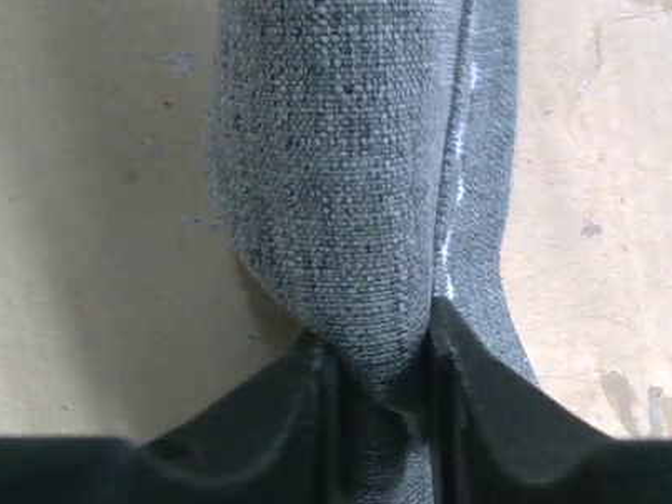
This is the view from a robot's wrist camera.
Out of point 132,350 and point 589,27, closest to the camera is point 132,350.
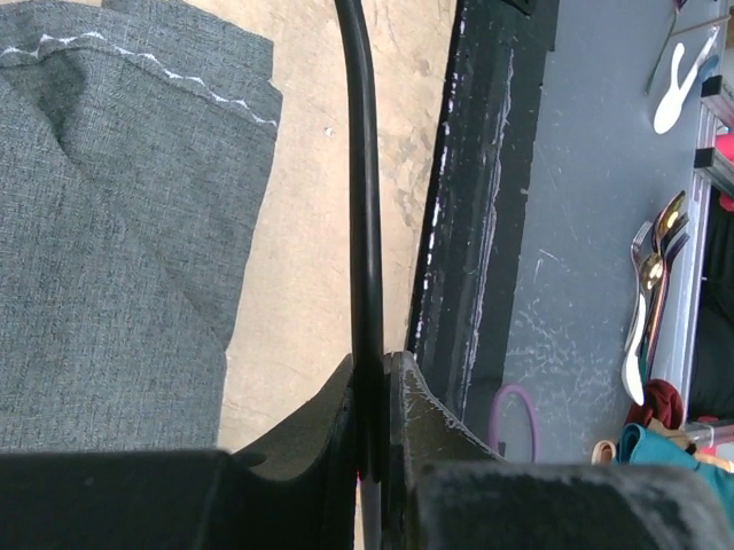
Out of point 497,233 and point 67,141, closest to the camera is point 67,141.
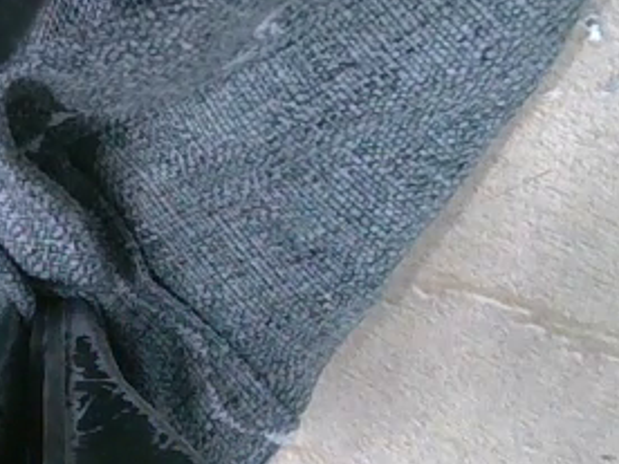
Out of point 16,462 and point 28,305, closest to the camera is point 16,462.
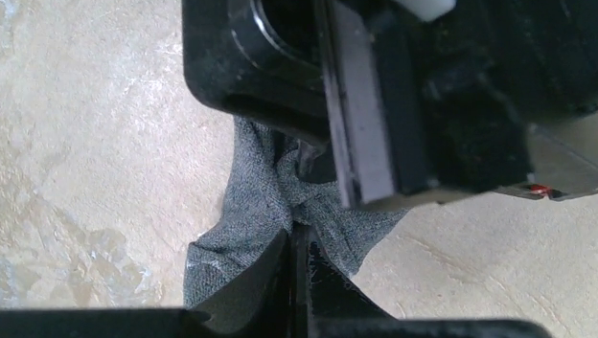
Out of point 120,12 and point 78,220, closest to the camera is point 120,12.
